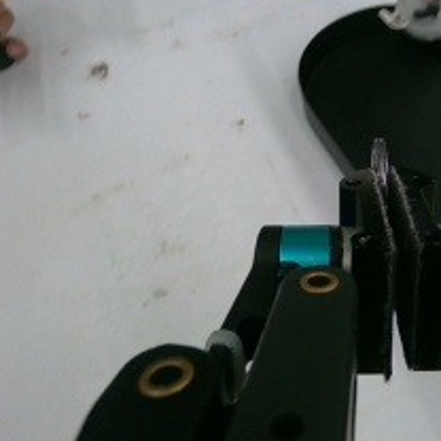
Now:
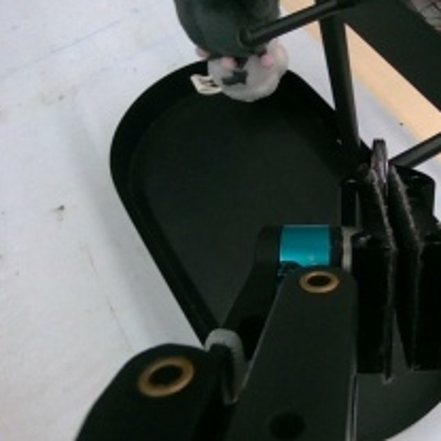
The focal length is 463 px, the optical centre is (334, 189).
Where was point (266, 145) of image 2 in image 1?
[433, 85]
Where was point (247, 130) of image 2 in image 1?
[414, 72]
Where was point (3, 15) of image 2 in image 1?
out of view
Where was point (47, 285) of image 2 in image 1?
[232, 183]
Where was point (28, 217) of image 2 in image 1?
[211, 127]
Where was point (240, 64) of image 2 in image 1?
out of view
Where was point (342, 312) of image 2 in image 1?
on the gripper
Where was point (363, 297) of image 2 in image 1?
on the gripper
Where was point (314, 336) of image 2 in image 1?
on the gripper
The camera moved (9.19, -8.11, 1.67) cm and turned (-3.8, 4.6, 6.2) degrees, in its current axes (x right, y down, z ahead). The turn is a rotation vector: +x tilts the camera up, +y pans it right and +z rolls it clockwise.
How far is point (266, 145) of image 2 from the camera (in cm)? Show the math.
Same point in image 1: (433, 85)
Lens distortion: small
With the camera's turn undone = (433, 85) rotated by (3.8, -4.6, -6.2) degrees = (383, 46)
Disparity in x = 383 − 266 = 117 px
Pixels from centre = 383 − 334 = 49 px
Depth = (focal length × move right − pixels from centre × move ahead) / disparity = (463 × 9.19 − 49 × 1.67) / 117 = (4254.97 − 81.83) / 117 = 4173.14 / 117 = 35.7 cm
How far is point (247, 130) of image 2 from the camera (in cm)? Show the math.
Same point in image 1: (414, 72)
Lens distortion: small
With the camera's turn undone = (414, 72) rotated by (3.8, -4.6, -6.2) degrees = (363, 34)
Disparity in x = 363 − 247 = 116 px
Pixels from centre = 363 − 334 = 29 px
Depth = (focal length × move right − pixels from centre × move ahead) / disparity = (463 × 9.19 − 29 × 1.67) / 116 = (4254.97 − 48.43) / 116 = 4206.54 / 116 = 36.3 cm
